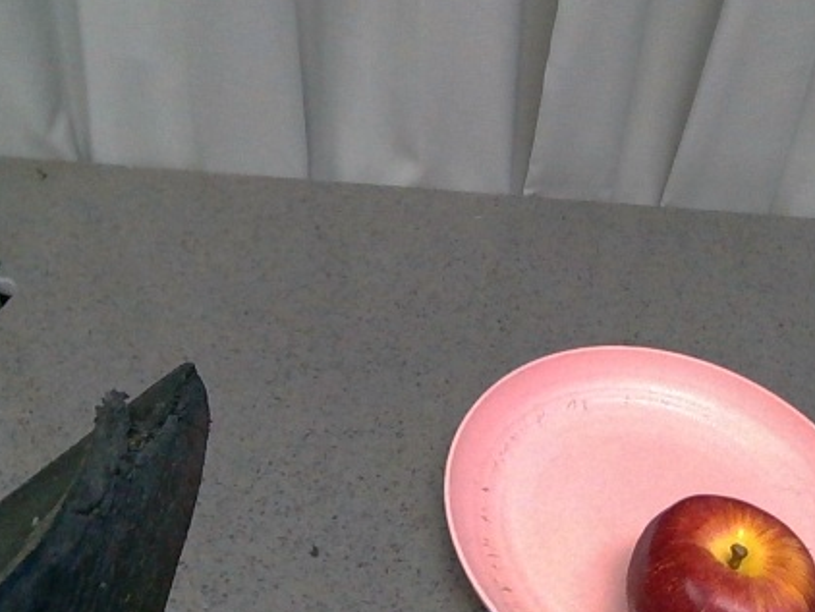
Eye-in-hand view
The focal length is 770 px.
Say someone nudges the plate at (590, 439) straight away from the middle of the picture. Would it slide left or right? right
Should someone push the apple at (723, 584) rightward, as the camera sees it, to bring it within the gripper's reach? no
Say someone nudges the apple at (723, 584) straight away from the middle of the picture. Would it slide right or left? right
